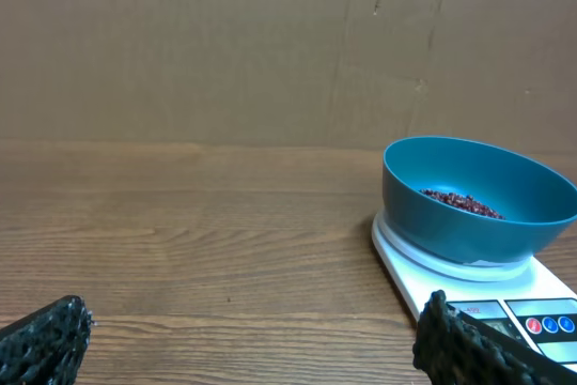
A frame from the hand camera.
Input: Checking alignment with the bowl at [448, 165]: does the arm go left or right?
Output: Right.
Input: Identify whether the scale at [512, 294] is left or right of the gripper in the image.
Output: Right.
Input: The bowl: how far in front of the fingers, along the direction the hand points?
Output: ~303 mm.
Input: How far ahead, along the approach direction, is the scale from the gripper fingers?
Output: ~161 mm.
